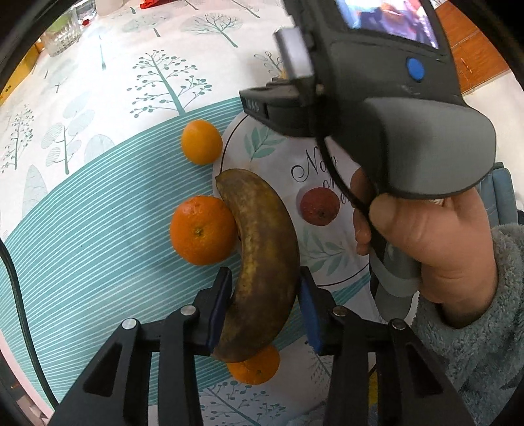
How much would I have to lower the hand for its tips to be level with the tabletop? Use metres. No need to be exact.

0.03 meters

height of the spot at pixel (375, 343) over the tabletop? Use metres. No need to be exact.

0.11 meters

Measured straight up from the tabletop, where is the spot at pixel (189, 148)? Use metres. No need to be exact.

0.02 meters

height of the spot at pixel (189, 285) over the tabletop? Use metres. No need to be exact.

0.00 meters

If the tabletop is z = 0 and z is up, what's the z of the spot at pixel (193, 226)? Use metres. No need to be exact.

0.03 meters

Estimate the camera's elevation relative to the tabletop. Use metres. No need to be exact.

0.16 meters

